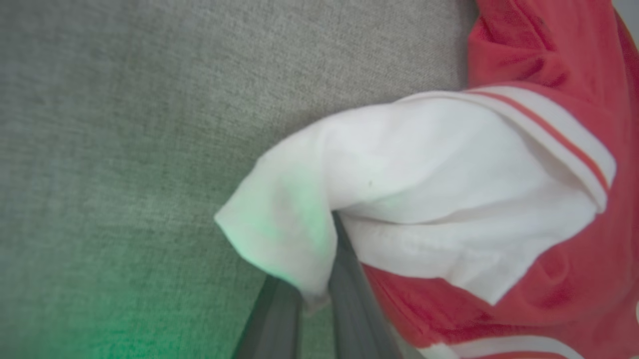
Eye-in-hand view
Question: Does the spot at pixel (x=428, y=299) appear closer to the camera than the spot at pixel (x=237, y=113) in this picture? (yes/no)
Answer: no

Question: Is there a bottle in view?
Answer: No, no bottle.

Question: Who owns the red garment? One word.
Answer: Unknown

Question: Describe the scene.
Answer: A red and white piece of clothing lies on a grey woven surface, with its white part folded toward the middle of the view. Dark gripper fingers reach in from the bottom edge, and a green glow tints the lower left.

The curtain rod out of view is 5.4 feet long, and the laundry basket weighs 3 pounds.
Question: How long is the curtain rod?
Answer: The curtain rod is 5.4 feet long.

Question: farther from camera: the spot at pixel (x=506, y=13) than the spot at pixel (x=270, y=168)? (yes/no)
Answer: yes

